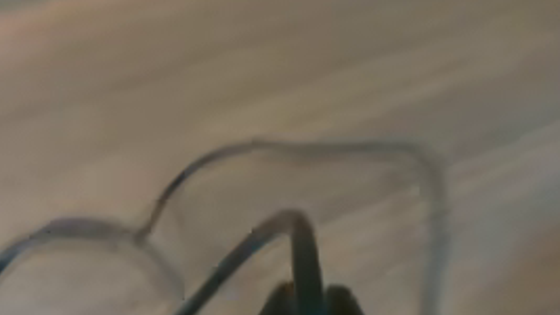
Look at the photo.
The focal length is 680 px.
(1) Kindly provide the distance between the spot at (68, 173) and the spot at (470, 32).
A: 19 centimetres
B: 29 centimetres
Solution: B
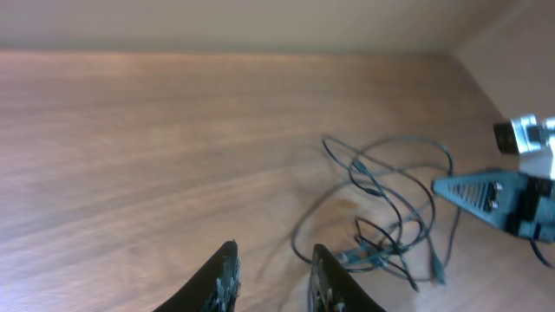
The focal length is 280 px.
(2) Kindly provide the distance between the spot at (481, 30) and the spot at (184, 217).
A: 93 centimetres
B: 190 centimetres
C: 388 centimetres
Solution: A
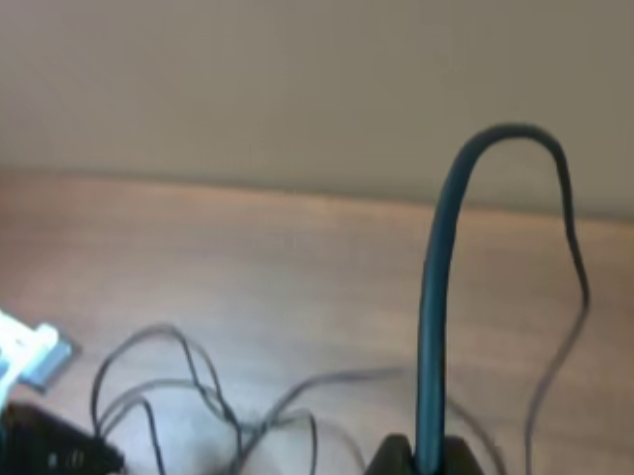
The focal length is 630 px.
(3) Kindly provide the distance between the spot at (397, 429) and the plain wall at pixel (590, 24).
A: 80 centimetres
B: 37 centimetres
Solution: B
